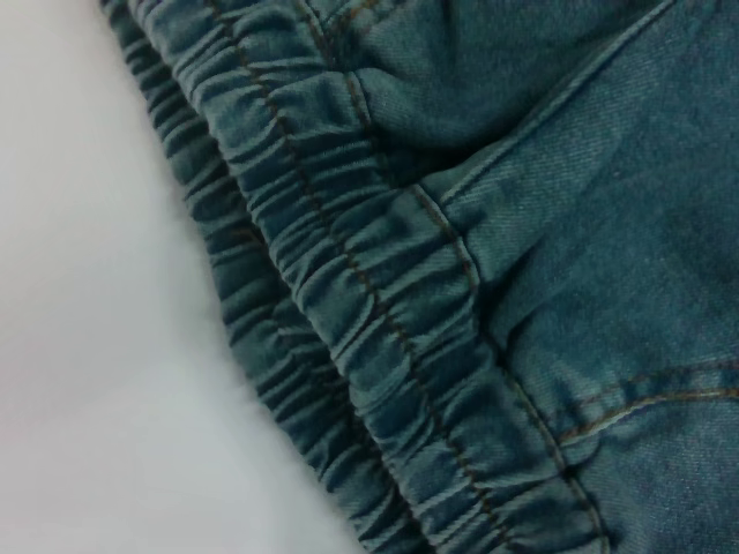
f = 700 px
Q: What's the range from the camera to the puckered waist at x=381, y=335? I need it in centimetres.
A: 18.9 cm
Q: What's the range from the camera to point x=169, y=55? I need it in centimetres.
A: 19.5 cm
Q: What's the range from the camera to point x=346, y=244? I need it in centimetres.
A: 19.4 cm
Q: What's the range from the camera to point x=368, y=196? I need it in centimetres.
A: 20.0 cm
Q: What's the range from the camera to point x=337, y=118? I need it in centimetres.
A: 19.8 cm
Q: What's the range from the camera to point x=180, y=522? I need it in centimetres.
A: 20.2 cm
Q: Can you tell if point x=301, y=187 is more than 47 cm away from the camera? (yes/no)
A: No
